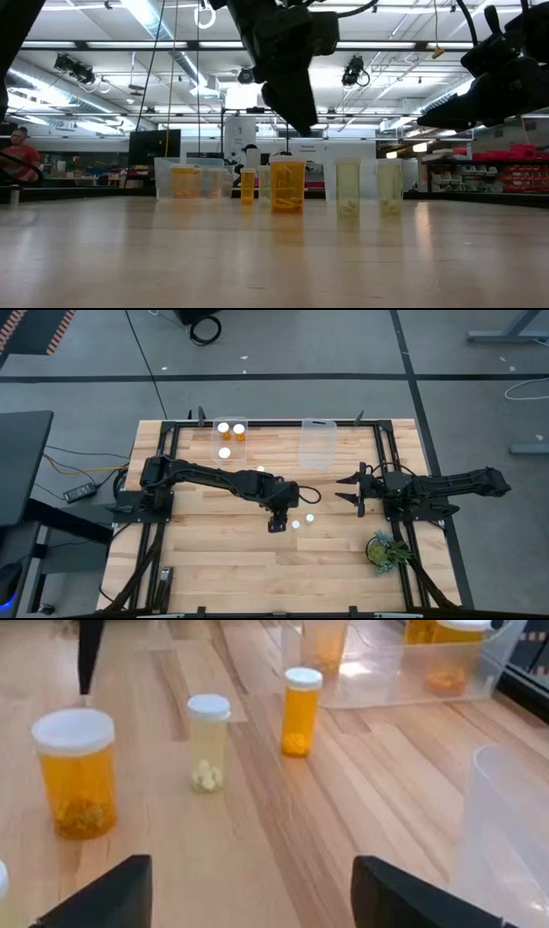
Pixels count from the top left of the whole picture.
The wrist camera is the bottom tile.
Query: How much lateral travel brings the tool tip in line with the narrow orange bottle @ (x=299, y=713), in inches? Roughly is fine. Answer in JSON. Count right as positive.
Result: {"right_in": 2}
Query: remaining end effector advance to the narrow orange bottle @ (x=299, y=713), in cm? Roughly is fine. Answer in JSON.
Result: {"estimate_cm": 29}
